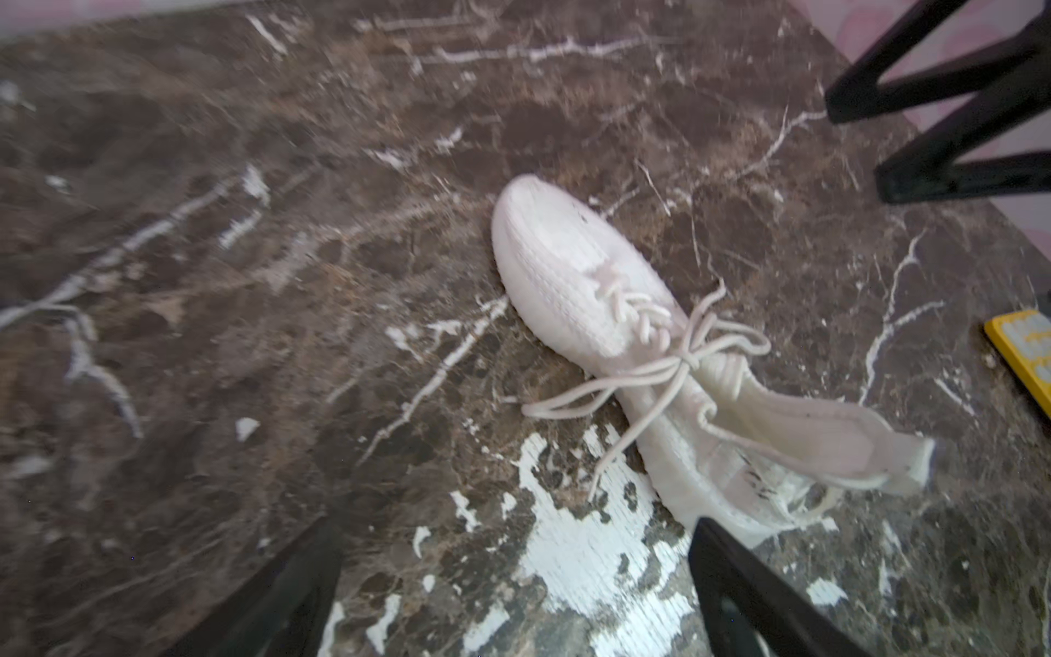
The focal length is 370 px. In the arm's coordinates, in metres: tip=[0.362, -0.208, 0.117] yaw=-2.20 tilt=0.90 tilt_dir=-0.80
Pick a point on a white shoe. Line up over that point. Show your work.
White shoe: pixel (739, 445)
Spot straight below the gripper: (462, 521)
Error right in the image ≈ 0.115 m
Error up in the image ≈ 0.029 m
Image right, in the arm's axes = (cos(yaw), sin(yaw)) = (cos(-2.20), sin(-2.20)) = (-0.589, -0.808)
Image up, in the arm's axes = (-sin(yaw), cos(yaw)) = (0.808, -0.589)
Move = error right · image right + error up · image up = 0.115 · (-0.589, -0.808) + 0.029 · (0.808, -0.589) = (-0.044, -0.110) m
Target = tip + move = (0.362, -0.208) + (-0.044, -0.110) = (0.318, -0.318) m
Distance to move = √((-0.044)² + (-0.110)²) = 0.118 m
Lined up before the move (within 0.02 m)? 0.118 ≥ 0.02, so no
